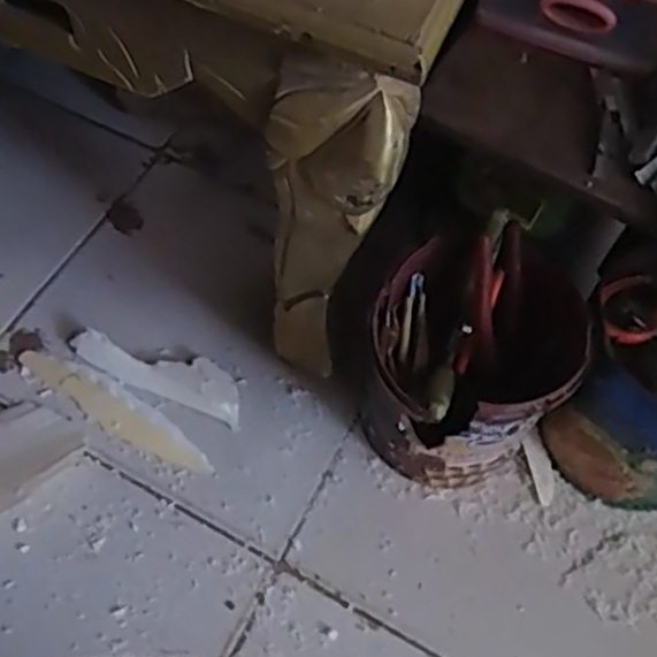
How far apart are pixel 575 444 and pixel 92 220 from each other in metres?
0.45

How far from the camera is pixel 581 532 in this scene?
25.78 inches

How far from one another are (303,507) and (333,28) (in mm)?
385

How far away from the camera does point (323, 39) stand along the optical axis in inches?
14.74

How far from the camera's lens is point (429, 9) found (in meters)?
0.38

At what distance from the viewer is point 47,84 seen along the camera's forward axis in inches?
30.23

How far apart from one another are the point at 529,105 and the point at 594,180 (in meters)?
0.07

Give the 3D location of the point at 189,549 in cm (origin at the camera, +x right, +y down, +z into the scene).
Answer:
(-10.3, 16.1, 61.1)

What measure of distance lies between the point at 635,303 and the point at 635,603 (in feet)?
0.72

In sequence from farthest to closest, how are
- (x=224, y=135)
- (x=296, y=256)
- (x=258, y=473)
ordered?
(x=224, y=135), (x=258, y=473), (x=296, y=256)

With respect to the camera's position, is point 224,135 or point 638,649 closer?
point 638,649

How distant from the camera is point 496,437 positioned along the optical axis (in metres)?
0.58

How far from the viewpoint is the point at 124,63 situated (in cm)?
45.1

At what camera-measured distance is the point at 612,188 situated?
52.2 cm

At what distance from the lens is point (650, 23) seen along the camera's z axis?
1.814 ft

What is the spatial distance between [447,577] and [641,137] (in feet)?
1.11

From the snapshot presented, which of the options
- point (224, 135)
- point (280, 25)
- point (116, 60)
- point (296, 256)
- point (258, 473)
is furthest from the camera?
point (224, 135)

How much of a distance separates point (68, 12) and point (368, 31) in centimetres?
20.0

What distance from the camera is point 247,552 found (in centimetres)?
61.5

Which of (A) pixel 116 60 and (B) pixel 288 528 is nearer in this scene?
(A) pixel 116 60

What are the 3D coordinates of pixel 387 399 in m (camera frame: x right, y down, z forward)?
(0.045, 0.054, 0.647)

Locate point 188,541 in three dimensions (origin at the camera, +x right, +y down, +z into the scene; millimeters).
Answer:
(-104, 156, 614)
